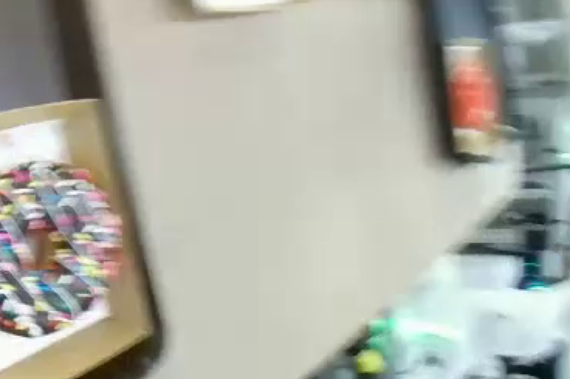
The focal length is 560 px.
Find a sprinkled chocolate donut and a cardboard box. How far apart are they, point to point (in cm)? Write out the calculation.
Sprinkled chocolate donut: at (42, 235), depth ≈ 28.2 cm
Cardboard box: at (82, 351), depth ≈ 31.5 cm
Difference in the image plane ≈ 6.7 cm
Depth difference = 31.5 - 28.2 = 3.3 cm
Distance = √(difference in the image plane² + depth difference²) = √(6.7² + 3.3²) = 7.5 cm
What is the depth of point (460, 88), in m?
0.63
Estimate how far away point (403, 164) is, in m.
0.60
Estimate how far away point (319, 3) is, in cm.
48.7
